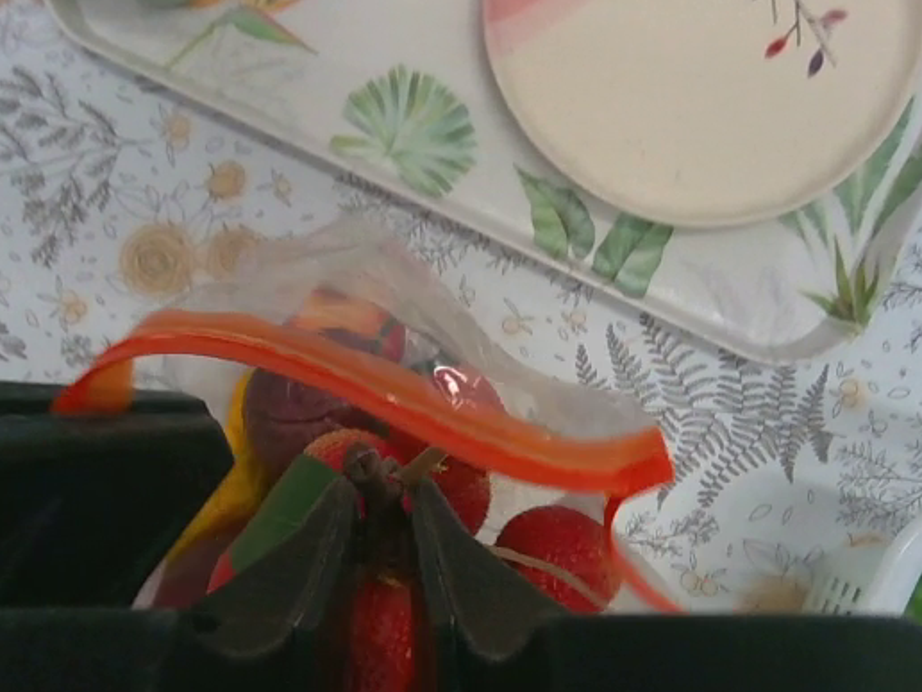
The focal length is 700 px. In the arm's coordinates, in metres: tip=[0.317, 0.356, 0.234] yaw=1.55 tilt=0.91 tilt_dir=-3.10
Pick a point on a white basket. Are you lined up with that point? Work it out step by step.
White basket: at (867, 580)
Where the gripper would land if it went straight down: (418, 455)
Offset right in the image: about 0.168 m
Offset up in the image: about -0.041 m
Image right, in the arm's axes = (cos(yaw), sin(yaw)) = (cos(1.55), sin(1.55)) = (0.021, 1.000)
Image up, in the arm's axes = (-sin(yaw), cos(yaw)) = (-1.000, 0.021)
Move = offset right * image right + offset up * image up = 0.168 * (0.021, 1.000) + (-0.041) * (-1.000, 0.021) = (0.045, 0.167) m
New position = tip + move = (0.317, 0.356) + (0.045, 0.167) = (0.362, 0.523) m
Distance to move = sqrt(0.045^2 + 0.167^2) = 0.173 m
Lined up (within 0.02 m)? 0.173 >= 0.02, so no
